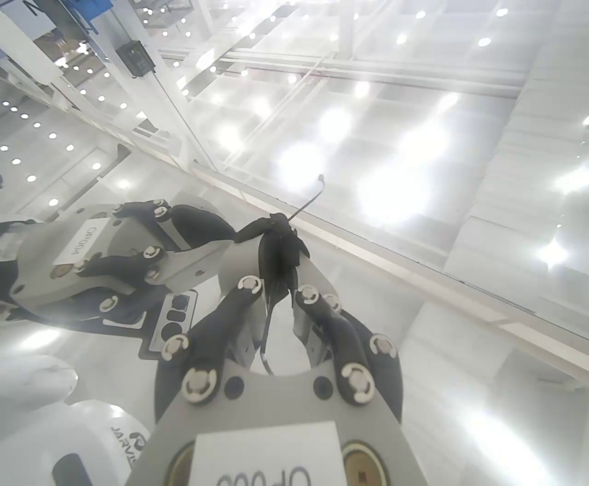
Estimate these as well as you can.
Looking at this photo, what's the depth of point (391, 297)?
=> About 465cm
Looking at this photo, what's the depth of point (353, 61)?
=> About 501cm
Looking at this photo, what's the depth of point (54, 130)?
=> About 556cm
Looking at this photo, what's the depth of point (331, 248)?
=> About 514cm
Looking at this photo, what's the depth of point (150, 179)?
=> About 563cm
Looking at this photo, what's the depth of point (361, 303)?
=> About 468cm
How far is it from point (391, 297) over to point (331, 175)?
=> About 318cm
